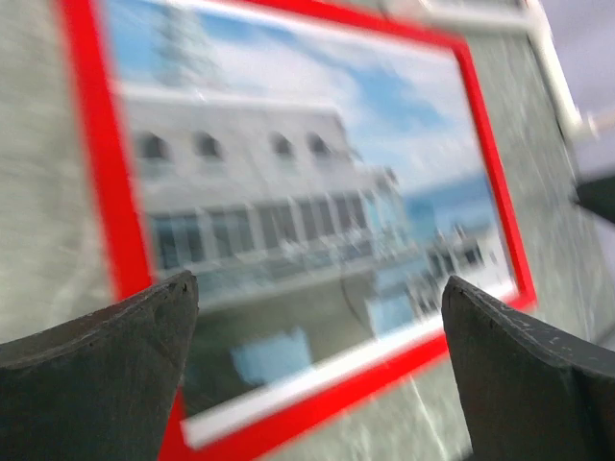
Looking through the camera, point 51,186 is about 23.9 centimetres away.
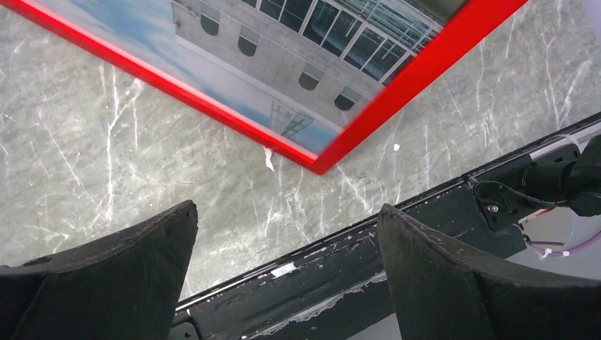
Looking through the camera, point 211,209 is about 37.0 centimetres away.
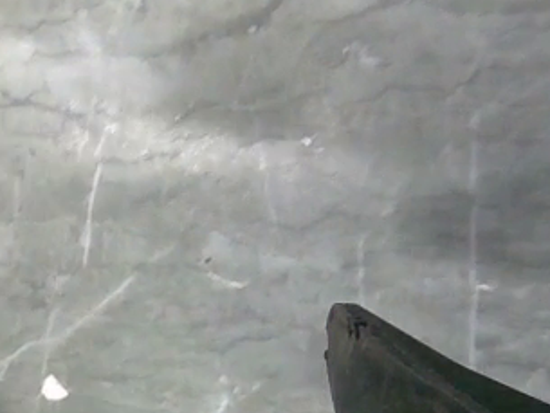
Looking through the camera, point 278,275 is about 18.6 centimetres away.
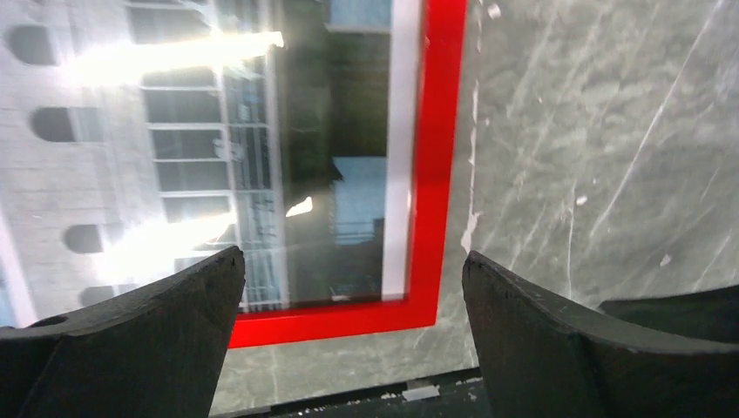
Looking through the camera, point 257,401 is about 27.2 centimetres away.
